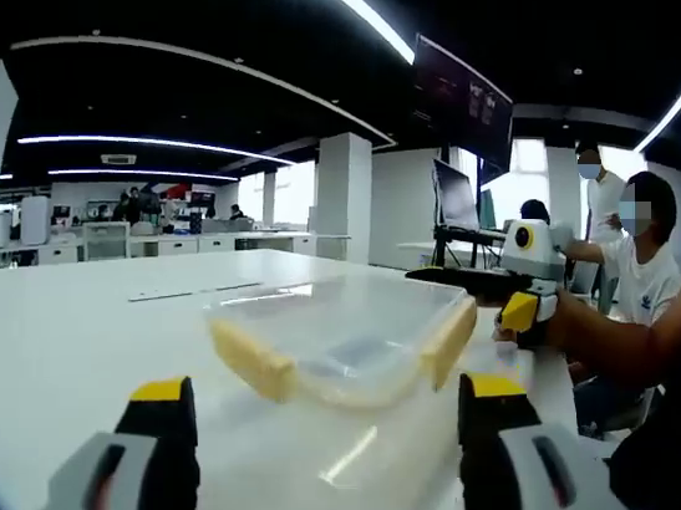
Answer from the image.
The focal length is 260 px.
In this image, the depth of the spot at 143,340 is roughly 0.267m.
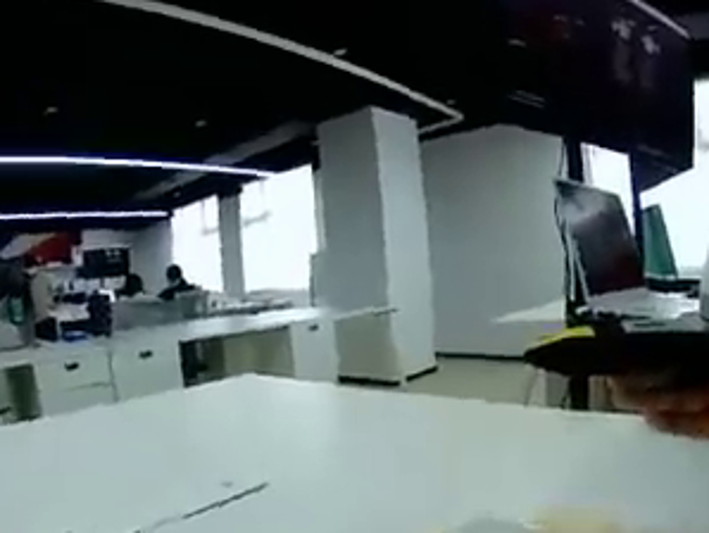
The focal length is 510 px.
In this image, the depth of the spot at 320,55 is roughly 3.470m.
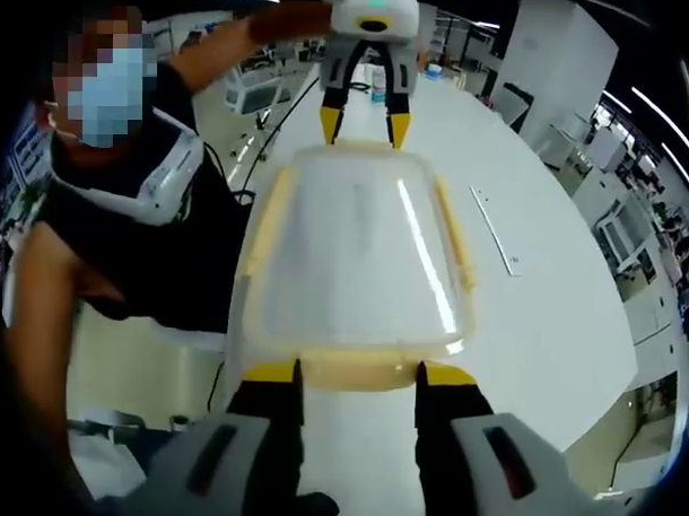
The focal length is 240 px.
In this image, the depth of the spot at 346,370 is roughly 0.115m.
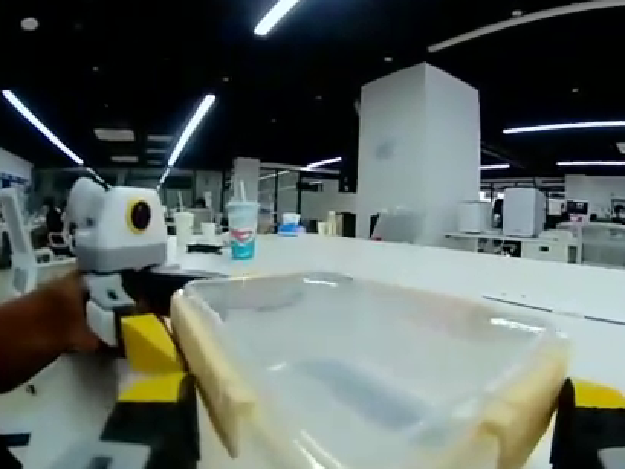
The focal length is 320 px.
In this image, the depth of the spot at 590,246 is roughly 1.614m.
